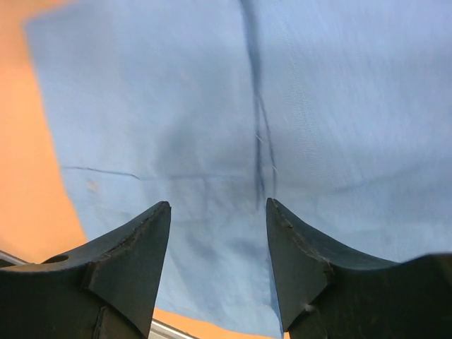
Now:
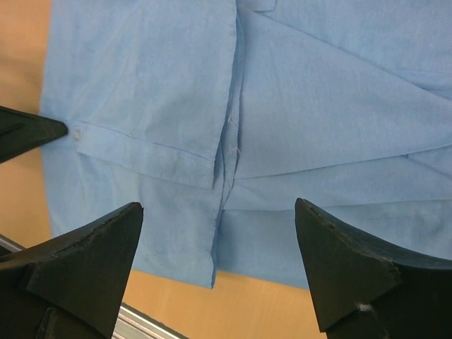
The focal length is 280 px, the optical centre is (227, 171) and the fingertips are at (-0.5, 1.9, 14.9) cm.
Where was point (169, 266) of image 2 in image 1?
[228, 320]
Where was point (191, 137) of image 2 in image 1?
[216, 158]
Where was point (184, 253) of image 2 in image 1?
[241, 307]
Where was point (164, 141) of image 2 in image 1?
[183, 172]
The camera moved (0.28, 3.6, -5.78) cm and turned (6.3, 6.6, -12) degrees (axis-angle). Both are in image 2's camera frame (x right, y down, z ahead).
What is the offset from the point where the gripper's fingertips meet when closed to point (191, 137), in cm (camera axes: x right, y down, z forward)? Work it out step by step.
In image 1: (216, 158)
Lens distortion: small
With the camera's turn undone = (216, 158) rotated by (-6.3, -6.6, 12) degrees = (183, 183)
Parallax in y = 183 - 137 = 46 px
Pixels from centre = 183 - 171 = 12 px
Depth = (focal length * move down - pixels from centre * move ahead) / parallax = (280 * 3.6 - 12 * (-5.78)) / 46 = (1008 - (-69.36)) / 46 = 1077.36 / 46 = 23.4 cm
Right of the camera = (x - centre x) * depth / focal length = (191 - 227) * 23.4 / 280 = -3.0 cm
Down from the camera = (y - centre y) * depth / focal length = (137 - 171) * 23.4 / 280 = -2.8 cm
Offset = (right, down, depth) - fingertips = (-3.0, -2.8, 23.4) - (-0.5, 1.9, 14.9) = (-2.5, -4.7, 8.5) cm
Between the fingers? no
